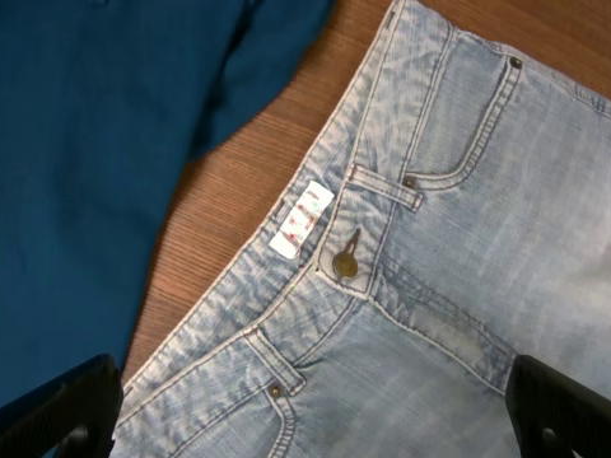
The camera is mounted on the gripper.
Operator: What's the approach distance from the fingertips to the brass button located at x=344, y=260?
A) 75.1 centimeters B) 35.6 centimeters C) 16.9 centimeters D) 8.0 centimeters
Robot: C
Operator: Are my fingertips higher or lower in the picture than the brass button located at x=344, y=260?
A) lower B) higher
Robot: A
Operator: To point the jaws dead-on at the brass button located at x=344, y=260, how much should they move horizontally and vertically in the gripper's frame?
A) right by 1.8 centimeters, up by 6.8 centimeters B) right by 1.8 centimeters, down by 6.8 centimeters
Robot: B
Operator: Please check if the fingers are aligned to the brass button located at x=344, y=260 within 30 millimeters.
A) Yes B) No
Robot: B
